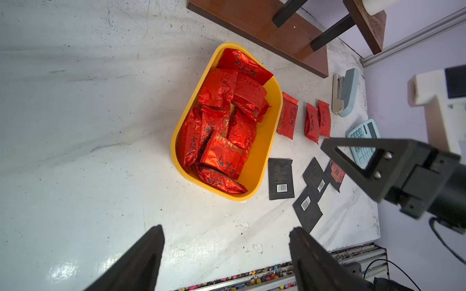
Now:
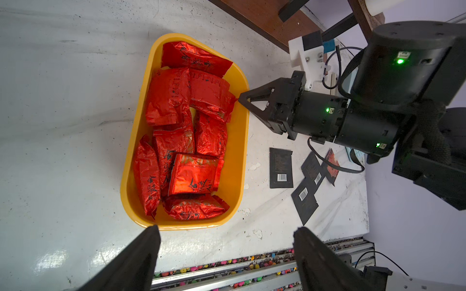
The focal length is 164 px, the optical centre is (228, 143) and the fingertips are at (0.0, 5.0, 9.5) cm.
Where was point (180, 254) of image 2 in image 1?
[177, 274]
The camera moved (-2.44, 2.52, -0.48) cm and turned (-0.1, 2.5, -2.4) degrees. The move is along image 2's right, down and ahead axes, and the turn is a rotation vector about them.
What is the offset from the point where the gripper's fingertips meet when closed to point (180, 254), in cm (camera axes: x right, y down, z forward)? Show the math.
Match in image 1: (177, 274)
Lens distortion: small
Without the rotation = (177, 274) rotated by (0.1, -2.5, 2.4) degrees = (164, 273)
Parallax in y = 273 − 254 = 19 px
Pixels from centre = 273 − 143 = 130 px
Depth = (focal length × move down − pixels from centre × move ahead) ÷ parallax = (164 × 2.52 − 130 × (-0.48)) ÷ 19 = (413.28 − (-62.4)) ÷ 19 = 475.68 ÷ 19 = 25.0 cm
Right of the camera ≈ -7.4 cm
Down from the camera ≈ 16.0 cm
From the fingertips = (right, down, depth) − fingertips = (-7.4, 16.0, 25.0) − (0.0, 5.0, 9.5) = (-7.4, 11.0, 15.5) cm
Is that point where the fingertips would close? no
